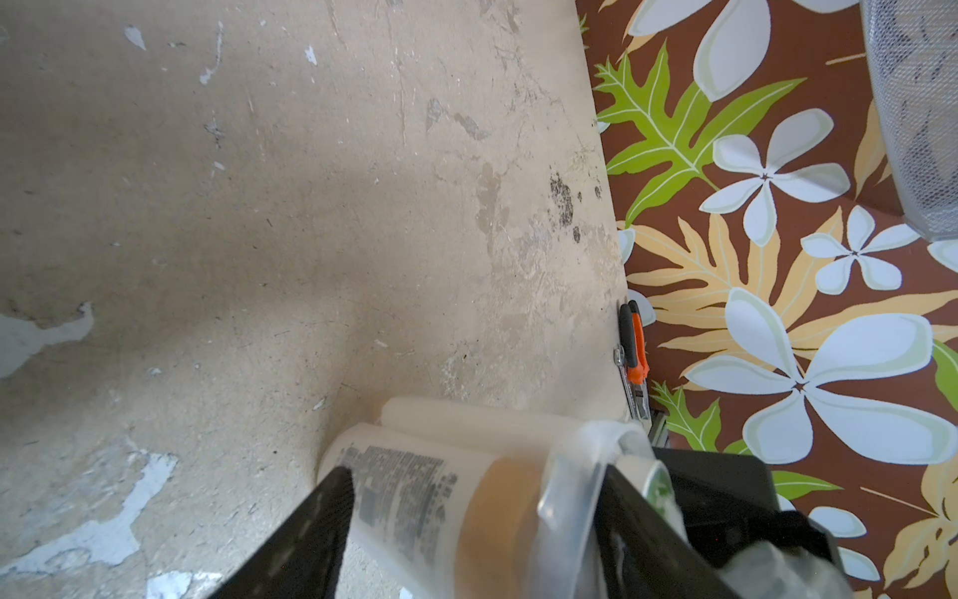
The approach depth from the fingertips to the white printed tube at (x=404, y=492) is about 17 mm.
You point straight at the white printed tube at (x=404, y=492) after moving 26 mm left and 28 mm down.
